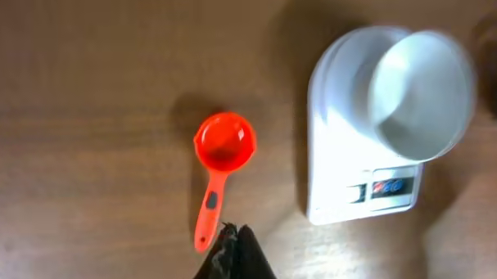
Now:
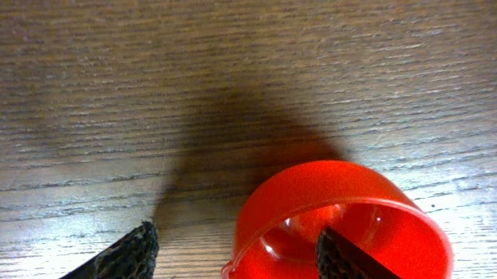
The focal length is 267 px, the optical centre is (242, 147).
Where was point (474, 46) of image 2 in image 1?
[267, 87]
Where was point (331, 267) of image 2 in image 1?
on the gripper
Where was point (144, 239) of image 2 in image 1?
on the gripper
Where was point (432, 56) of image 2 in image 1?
[256, 89]
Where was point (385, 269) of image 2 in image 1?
on the gripper
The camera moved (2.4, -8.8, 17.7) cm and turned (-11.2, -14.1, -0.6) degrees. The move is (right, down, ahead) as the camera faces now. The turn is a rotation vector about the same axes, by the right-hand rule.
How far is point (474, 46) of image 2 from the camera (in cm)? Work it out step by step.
Same point in image 1: (267, 87)
Lens distortion: small
Corrected for the turn = (267, 87) rotated by (11.2, 14.1, 0.6) degrees = (342, 24)
Shift in x = 342 − 474 = -132 px
Pixels from centre = 342 − 242 = 100 px
Depth = (focal length × move right − pixels from centre × move ahead) / shift = (267 × 2.4 − 100 × 17.7) / (-132) = (640.8 − 1770) / (-132) = -1129.2 / (-132) = 8.6 cm
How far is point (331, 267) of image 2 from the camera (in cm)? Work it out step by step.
Same point in image 1: it moves with the camera, so can't triangulate
Depth ≈ 8.5 cm
